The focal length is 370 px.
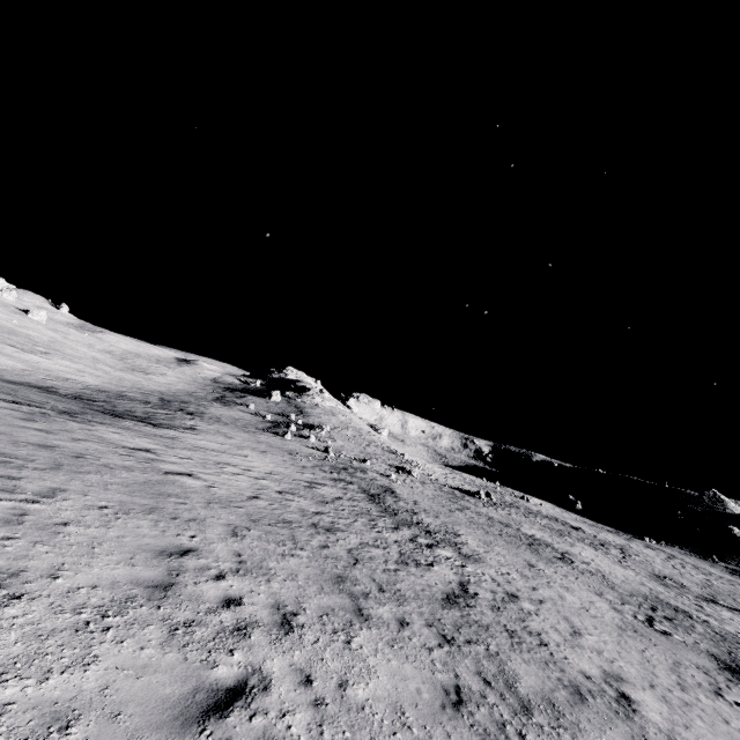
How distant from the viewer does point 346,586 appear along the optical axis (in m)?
9.37

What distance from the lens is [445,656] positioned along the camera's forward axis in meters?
7.68

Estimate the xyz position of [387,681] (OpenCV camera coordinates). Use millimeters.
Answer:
(288, 5010, 5949)

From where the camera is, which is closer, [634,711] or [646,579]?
[634,711]

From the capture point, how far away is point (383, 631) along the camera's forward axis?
7660 mm

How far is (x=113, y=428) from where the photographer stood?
19.1 meters

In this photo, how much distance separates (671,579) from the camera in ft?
125

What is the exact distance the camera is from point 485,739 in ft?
17.8

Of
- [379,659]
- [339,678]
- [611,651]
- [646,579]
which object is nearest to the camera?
[339,678]

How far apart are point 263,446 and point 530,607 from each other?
28.5 metres

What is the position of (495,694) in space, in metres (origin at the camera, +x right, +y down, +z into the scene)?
(2.34, 6.05, 6.91)

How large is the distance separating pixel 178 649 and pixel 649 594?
31.7m

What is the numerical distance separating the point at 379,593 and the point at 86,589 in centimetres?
687

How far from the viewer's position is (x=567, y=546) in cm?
3688

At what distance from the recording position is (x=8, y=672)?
3.56 meters

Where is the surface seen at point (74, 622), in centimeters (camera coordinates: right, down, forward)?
(-363, 310, 455)

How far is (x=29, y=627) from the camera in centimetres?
419

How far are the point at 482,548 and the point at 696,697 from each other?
11670 mm

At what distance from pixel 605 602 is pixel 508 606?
32.1 ft

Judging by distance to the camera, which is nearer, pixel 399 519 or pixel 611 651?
pixel 611 651

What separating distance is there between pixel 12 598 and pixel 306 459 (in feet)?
110

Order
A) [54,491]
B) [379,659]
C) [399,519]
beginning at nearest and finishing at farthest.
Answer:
1. [379,659]
2. [54,491]
3. [399,519]

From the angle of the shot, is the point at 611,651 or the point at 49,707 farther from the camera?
the point at 611,651
